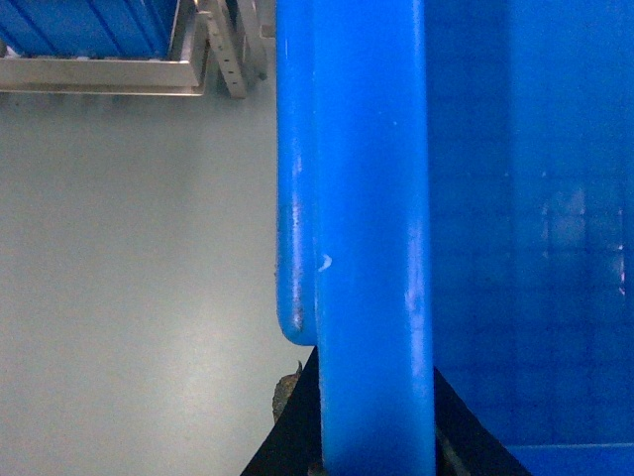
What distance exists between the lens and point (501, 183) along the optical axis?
0.728ft

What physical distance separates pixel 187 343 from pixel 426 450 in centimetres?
104.0

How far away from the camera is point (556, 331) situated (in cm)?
21.8

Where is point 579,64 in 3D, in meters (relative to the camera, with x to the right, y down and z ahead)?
(0.144, -0.104, 0.227)

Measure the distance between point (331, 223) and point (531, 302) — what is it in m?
0.194

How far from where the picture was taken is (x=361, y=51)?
64 mm

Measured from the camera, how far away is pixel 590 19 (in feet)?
0.749

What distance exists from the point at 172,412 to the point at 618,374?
98.9cm

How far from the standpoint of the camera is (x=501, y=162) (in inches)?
8.77

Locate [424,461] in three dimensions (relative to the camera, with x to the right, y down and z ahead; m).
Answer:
(0.015, 0.034, 0.063)

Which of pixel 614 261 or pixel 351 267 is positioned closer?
pixel 351 267

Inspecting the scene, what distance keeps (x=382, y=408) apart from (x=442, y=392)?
0.080 feet

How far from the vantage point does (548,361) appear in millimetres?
217

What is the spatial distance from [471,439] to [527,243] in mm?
176

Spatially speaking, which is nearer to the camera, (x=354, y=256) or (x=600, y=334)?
(x=354, y=256)

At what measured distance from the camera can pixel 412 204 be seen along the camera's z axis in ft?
0.206

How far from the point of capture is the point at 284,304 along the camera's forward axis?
78 mm

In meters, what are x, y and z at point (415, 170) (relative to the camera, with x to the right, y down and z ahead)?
(0.014, -0.012, 0.063)

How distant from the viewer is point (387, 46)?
6.3 centimetres

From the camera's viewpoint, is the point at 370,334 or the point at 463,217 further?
the point at 463,217

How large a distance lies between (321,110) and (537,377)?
0.212 metres
